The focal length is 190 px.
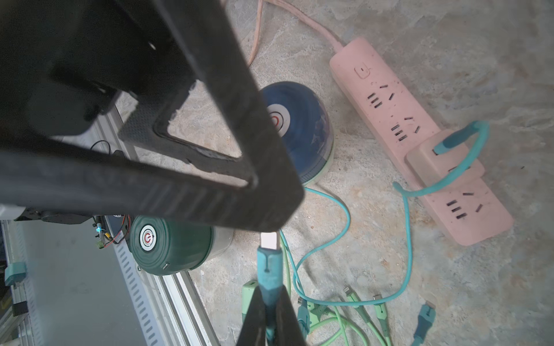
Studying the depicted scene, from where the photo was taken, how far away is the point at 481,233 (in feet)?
0.57

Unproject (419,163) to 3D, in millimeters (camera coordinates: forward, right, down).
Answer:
(166, 129, -16)

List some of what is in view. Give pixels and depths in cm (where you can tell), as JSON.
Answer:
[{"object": "teal cable plug", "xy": [270, 263]}, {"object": "pink plastic power strip", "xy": [389, 120], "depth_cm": 20.7}]

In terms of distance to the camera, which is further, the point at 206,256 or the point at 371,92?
the point at 206,256

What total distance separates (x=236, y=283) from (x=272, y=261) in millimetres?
246

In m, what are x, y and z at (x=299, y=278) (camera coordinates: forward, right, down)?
(0.257, 0.041, 0.117)

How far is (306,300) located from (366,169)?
0.17 m

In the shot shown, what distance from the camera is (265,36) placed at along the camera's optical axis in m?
0.31

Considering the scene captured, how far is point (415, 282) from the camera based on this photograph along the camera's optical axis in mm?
210

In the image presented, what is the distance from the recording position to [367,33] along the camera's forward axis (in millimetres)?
251

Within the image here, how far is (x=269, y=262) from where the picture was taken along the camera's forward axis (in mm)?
77

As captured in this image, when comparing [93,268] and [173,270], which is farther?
[93,268]

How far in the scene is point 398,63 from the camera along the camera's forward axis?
23.4 centimetres

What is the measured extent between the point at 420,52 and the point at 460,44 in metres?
0.04

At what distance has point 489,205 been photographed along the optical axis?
17.2cm

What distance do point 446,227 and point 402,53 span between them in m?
0.19

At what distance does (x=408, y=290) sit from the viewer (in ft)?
0.69

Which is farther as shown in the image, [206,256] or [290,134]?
[206,256]
